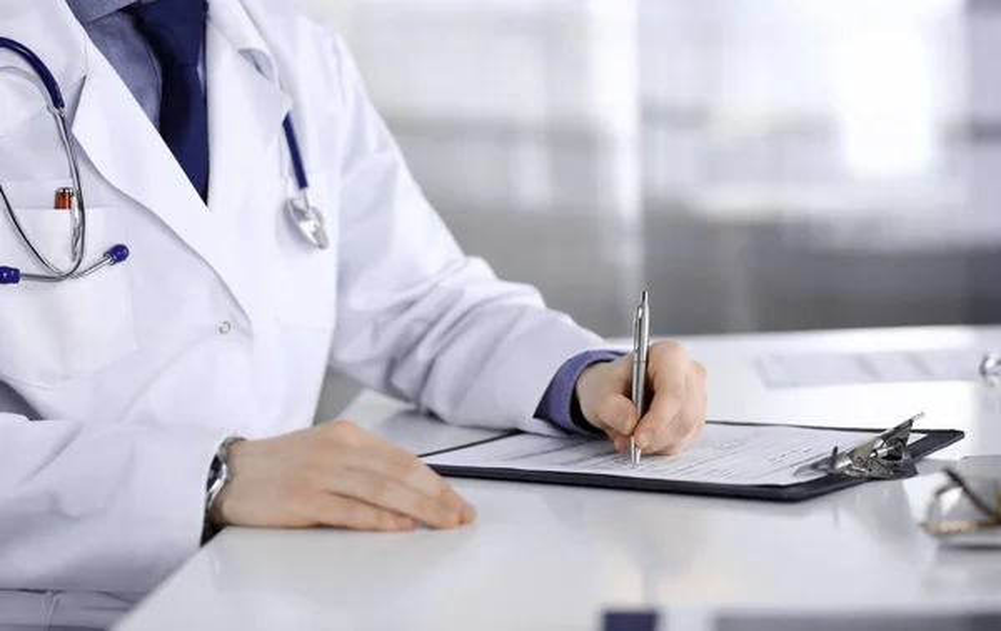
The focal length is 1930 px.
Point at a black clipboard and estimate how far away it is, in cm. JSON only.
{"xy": [686, 486], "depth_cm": 130.0}
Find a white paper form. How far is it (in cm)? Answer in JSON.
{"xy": [688, 468], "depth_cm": 136.8}
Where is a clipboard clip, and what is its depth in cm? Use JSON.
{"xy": [873, 456], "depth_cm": 134.8}
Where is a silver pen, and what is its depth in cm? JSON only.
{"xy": [639, 366], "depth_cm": 145.7}
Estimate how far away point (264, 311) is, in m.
1.631
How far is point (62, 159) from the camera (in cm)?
149.3
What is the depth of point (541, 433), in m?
1.574
